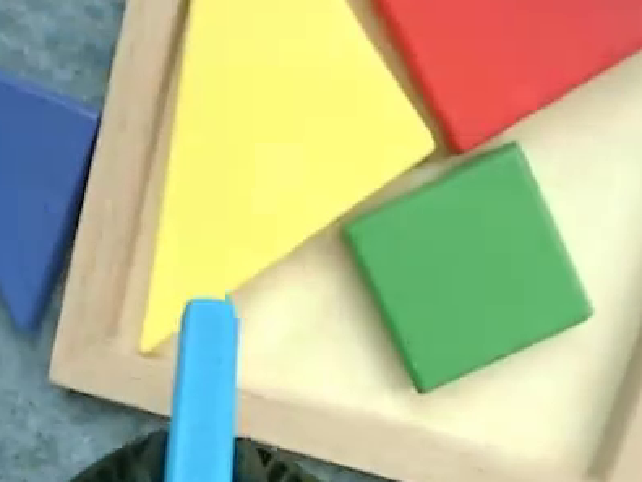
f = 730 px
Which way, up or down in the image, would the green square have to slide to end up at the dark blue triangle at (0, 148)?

up

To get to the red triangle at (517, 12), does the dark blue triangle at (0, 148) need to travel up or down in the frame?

up

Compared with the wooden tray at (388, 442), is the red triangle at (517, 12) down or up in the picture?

up

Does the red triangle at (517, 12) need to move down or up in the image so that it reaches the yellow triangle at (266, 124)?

down

